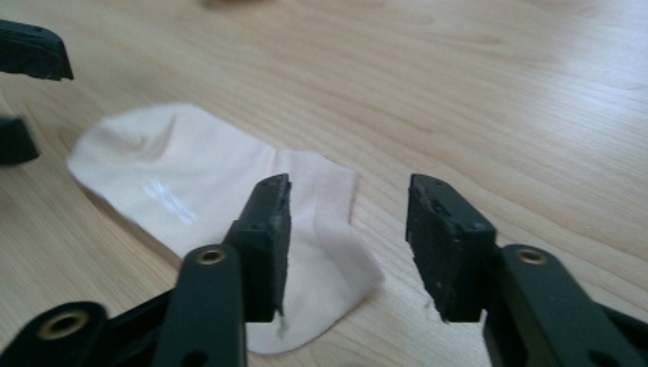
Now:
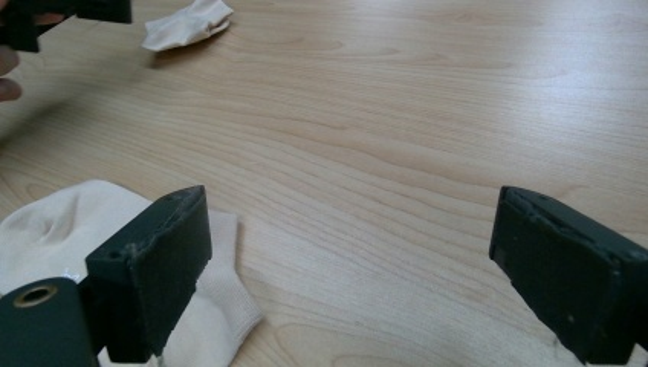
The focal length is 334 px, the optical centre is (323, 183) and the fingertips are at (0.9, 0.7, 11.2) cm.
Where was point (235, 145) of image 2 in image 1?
[299, 127]
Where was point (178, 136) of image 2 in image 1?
[232, 102]
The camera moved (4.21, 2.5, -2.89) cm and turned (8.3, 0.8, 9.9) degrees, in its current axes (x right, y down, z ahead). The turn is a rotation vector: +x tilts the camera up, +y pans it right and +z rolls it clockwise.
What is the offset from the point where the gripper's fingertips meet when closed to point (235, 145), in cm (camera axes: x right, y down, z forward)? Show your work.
Same point in image 1: (299, 127)
Lens distortion: small
Without the rotation = (299, 127) rotated by (-8.3, -0.8, -9.9) degrees = (290, 181)
Disparity in x = 290 − 235 = 55 px
Pixels from centre = 290 − 323 = -33 px
Depth = (focal length × move right − pixels from centre × move ahead) ÷ disparity = (334 × 4.21 − (-33) × (-2.89)) ÷ 55 = (1406.14 − 95.37) ÷ 55 = 1310.77 ÷ 55 = 23.8 cm
Right of the camera = (x − centre x) × depth ÷ focal length = (235 − 323) × 23.8 ÷ 334 = -6.3 cm
Down from the camera = (y − centre y) × depth ÷ focal length = (145 − 183) × 23.8 ÷ 334 = -2.7 cm
Offset = (right, down, depth) − fingertips = (-6.3, -2.7, 23.8) − (0.9, 0.7, 11.2) = (-7.2, -3.4, 12.6) cm
Would the fingertips close on that exact spot? no
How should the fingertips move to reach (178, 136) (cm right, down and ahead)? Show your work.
Same point in image 1: (232, 102)
Lens distortion: small
Without the rotation = (232, 102) rotated by (-8.3, -0.8, -9.9) degrees = (221, 168)
Disparity in x = 221 − 178 = 43 px
Pixels from centre = 221 − 323 = -102 px
Depth = (focal length × move right − pixels from centre × move ahead) ÷ disparity = (334 × 4.21 − (-102) × (-2.89)) ÷ 43 = (1406.14 − 294.78) ÷ 43 = 1111.36 ÷ 43 = 25.8 cm
Right of the camera = (x − centre x) × depth ÷ focal length = (178 − 323) × 25.8 ÷ 334 = -11.2 cm
Down from the camera = (y − centre y) × depth ÷ focal length = (136 − 183) × 25.8 ÷ 334 = -3.6 cm
Offset = (right, down, depth) − fingertips = (-11.2, -3.6, 25.8) − (0.9, 0.7, 11.2) = (-12.1, -4.3, 14.6) cm
Would the fingertips close on that exact spot? no
